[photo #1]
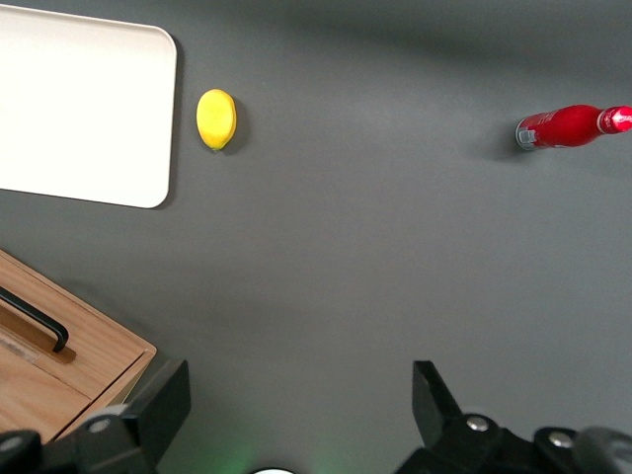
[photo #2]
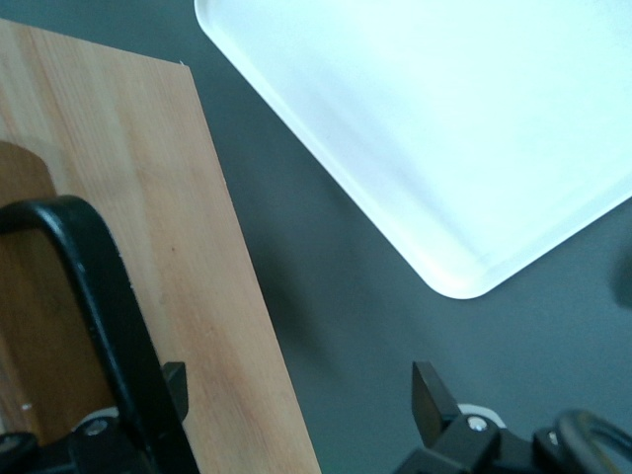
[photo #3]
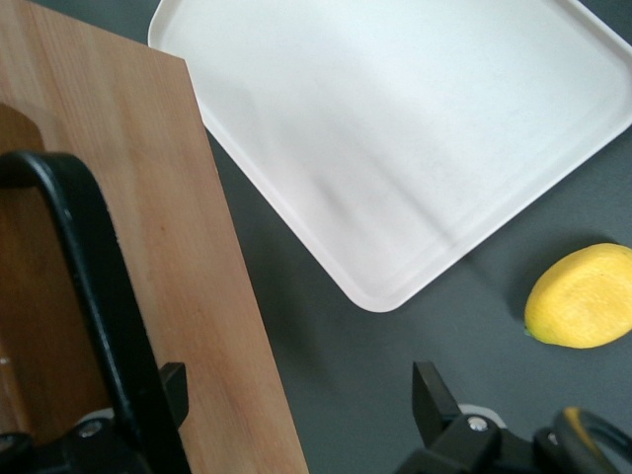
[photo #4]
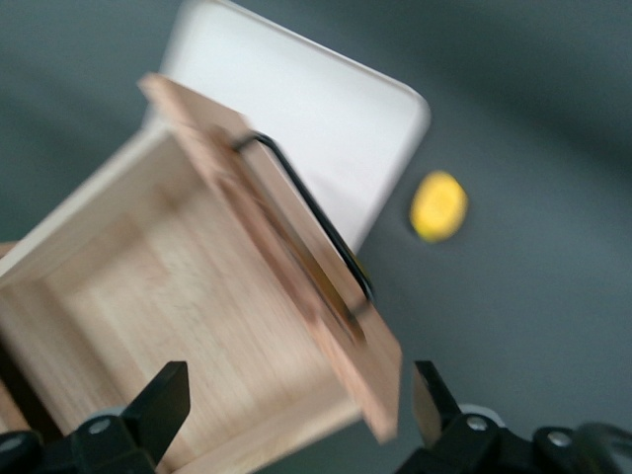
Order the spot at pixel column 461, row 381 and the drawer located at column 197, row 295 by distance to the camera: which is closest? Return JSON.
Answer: {"estimate": "drawer located at column 197, row 295"}
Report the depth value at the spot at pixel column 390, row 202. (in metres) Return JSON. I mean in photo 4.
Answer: {"estimate_m": 0.533}
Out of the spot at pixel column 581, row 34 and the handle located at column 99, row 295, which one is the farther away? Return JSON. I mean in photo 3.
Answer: {"estimate": "spot at pixel column 581, row 34"}
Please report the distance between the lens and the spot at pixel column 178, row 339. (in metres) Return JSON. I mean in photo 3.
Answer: {"estimate_m": 0.166}
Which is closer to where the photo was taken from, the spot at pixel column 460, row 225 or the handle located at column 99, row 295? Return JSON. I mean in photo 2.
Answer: {"estimate": "handle located at column 99, row 295"}
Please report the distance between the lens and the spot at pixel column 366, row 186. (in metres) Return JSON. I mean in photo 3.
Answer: {"estimate_m": 0.335}
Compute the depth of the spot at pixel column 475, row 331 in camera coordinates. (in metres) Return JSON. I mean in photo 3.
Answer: {"estimate_m": 0.320}
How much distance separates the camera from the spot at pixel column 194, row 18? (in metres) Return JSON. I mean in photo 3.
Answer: {"estimate_m": 0.378}
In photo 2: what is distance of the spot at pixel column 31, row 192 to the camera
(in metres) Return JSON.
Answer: {"estimate_m": 0.132}
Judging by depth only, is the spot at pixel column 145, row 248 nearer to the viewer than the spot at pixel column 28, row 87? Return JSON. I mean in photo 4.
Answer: {"estimate": true}
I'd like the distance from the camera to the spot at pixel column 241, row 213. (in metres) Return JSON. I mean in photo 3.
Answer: {"estimate_m": 0.401}
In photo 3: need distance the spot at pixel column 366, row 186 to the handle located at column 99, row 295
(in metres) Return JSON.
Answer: {"estimate_m": 0.263}
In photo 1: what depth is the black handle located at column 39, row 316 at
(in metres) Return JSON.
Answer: {"estimate_m": 0.508}
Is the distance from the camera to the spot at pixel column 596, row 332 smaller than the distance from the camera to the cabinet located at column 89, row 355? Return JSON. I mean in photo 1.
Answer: {"estimate": false}
